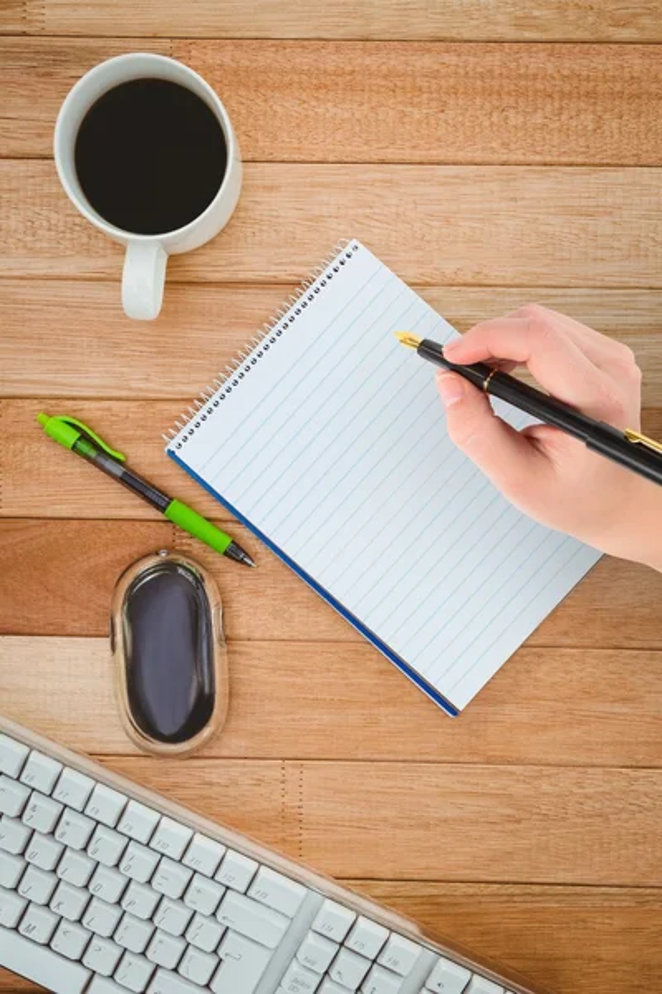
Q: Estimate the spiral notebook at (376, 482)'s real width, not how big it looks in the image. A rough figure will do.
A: The spiral notebook at (376, 482) measures 6 inches across.
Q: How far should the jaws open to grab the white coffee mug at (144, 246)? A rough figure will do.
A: The white coffee mug at (144, 246) is approximately 3 inches in width.
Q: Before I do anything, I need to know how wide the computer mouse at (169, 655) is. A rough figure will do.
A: The width of the computer mouse at (169, 655) is 2 inches.
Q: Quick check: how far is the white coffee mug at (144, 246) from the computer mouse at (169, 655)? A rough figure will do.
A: The distance of the white coffee mug at (144, 246) from the computer mouse at (169, 655) is about 8 inches.
